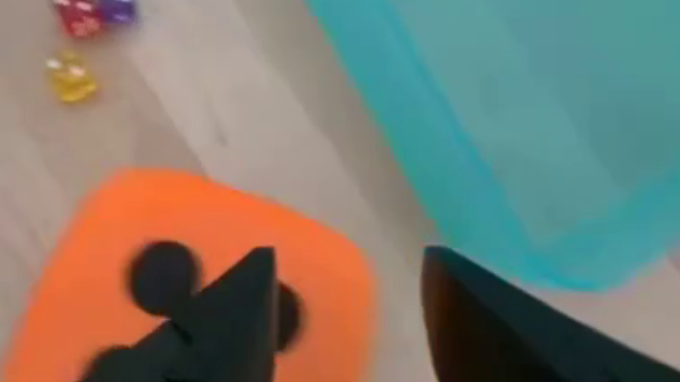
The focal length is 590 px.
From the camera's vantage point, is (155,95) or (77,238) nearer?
(77,238)

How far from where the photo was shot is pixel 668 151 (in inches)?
10.36

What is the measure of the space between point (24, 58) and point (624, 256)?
25.2 centimetres

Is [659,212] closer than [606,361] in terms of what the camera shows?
No

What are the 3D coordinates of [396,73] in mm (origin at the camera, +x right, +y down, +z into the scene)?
(18, -38, 192)

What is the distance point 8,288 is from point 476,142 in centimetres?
18.8

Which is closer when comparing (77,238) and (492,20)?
(77,238)

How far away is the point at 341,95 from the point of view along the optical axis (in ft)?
0.786

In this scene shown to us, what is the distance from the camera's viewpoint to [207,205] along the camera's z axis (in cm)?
14.3

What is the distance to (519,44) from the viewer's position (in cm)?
26.1

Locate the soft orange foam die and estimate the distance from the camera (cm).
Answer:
(225,227), 14.3 cm

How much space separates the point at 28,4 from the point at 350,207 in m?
0.151

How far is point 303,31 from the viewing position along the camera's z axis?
242mm

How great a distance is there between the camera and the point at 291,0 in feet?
0.798

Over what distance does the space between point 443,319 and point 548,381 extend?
3.0cm

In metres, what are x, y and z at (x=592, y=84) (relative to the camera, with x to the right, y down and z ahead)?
(0.109, -0.047, 0.263)

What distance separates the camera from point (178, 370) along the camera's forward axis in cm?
6.1

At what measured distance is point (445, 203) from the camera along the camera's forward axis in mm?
212
